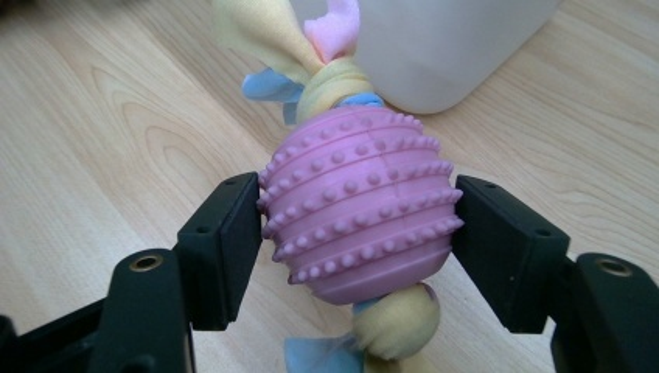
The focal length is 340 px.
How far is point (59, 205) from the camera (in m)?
0.208
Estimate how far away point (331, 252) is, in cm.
7.9
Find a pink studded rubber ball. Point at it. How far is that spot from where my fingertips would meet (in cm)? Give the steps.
Where the fingertips would meet: at (355, 206), depth: about 11.2 cm
Pink studded rubber ball: at (359, 198), depth: about 7.8 cm
Ahead = object depth - fingertip depth = 7.8 - 11.2 = -3.4 cm
Right of the fingertips: about -0.2 cm
Down from the fingertips: about -0.4 cm
Straight-line distance = sqrt(ahead^2 + right^2 + down^2) = sqrt((-3.4)^2 + (-0.2)^2 + (-0.4)^2) = 3.4 cm
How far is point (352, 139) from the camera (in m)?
0.083
